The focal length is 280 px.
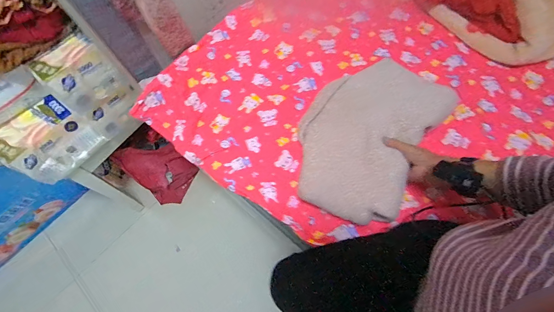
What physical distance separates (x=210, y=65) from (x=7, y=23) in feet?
1.406

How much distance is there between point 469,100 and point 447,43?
21.0cm

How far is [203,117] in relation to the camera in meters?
0.737

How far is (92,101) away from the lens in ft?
2.402

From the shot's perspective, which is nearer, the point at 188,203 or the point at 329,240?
the point at 329,240

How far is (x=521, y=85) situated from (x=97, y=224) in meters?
1.564

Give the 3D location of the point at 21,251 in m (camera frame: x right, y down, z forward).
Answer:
(-1.075, 0.400, 1.165)

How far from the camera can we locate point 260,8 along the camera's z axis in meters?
0.862

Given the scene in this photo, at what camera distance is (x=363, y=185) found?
59.9cm

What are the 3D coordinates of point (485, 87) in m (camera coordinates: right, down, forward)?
(0.552, -0.180, 0.733)

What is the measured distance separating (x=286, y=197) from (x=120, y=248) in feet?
3.028

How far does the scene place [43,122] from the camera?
0.711 metres

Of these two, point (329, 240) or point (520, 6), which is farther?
point (520, 6)

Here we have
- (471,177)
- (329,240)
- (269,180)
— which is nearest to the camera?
(471,177)

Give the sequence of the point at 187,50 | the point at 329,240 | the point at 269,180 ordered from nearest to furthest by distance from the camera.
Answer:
the point at 329,240 < the point at 269,180 < the point at 187,50

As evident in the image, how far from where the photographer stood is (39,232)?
1166mm

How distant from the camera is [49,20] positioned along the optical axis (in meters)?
0.632

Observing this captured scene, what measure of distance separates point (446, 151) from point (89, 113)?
0.935 m

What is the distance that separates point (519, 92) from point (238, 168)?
2.506 ft

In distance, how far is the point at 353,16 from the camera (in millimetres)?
885

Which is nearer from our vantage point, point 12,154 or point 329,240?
point 329,240

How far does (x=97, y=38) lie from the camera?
0.540 metres

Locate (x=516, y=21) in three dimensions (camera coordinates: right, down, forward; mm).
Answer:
(629, -352, 729)
